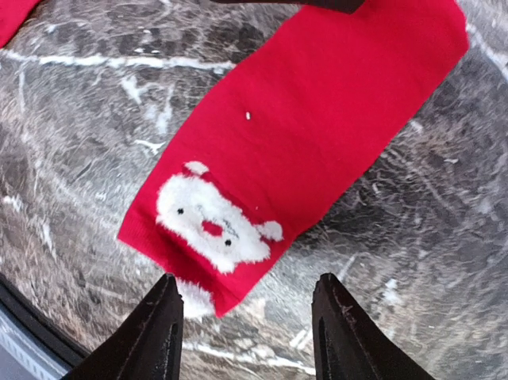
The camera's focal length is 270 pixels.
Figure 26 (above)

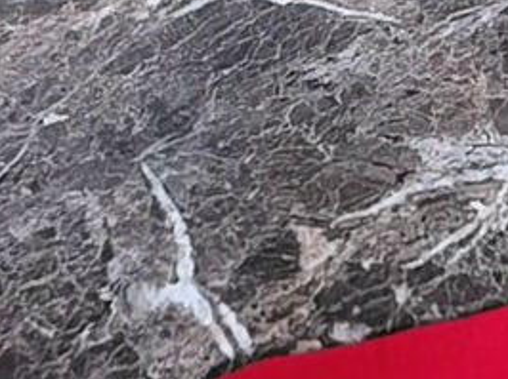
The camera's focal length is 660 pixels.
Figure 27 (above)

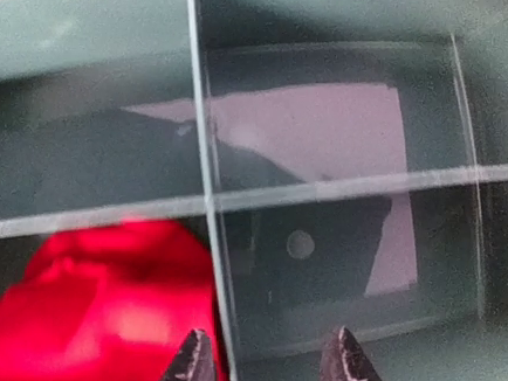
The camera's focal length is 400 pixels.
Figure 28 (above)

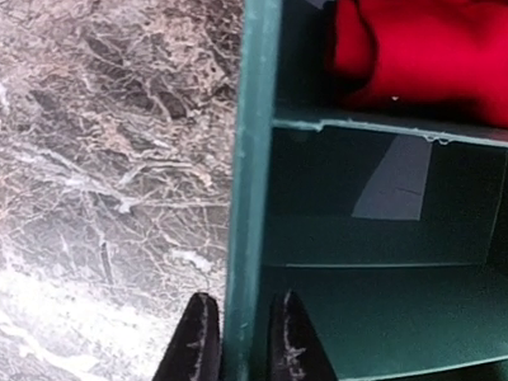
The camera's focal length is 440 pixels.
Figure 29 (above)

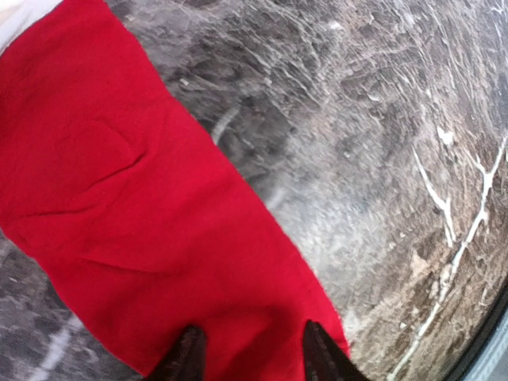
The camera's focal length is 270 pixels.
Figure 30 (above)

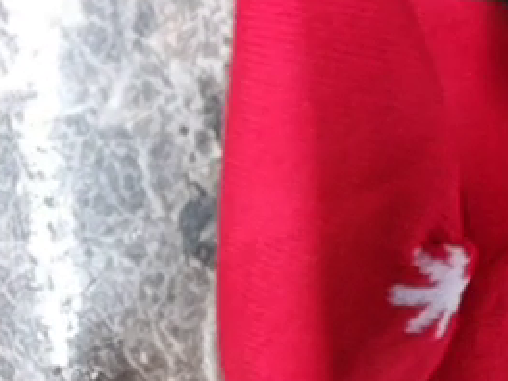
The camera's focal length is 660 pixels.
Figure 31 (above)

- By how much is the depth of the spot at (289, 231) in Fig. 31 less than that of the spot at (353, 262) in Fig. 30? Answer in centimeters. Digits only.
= 4.8
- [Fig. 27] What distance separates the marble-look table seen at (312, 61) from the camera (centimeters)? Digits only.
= 22.9
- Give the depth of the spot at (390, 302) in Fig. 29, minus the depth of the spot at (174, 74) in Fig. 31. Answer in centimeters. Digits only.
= 5.0
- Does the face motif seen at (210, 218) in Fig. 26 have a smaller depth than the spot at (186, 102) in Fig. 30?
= Nope
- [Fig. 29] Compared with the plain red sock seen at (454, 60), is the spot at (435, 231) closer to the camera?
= Nope
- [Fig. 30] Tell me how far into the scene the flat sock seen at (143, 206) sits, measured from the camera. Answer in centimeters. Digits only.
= 8.5
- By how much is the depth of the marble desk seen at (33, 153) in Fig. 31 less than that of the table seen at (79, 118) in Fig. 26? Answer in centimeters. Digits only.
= 5.6
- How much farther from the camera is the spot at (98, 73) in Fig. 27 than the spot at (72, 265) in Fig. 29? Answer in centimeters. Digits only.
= 8.0
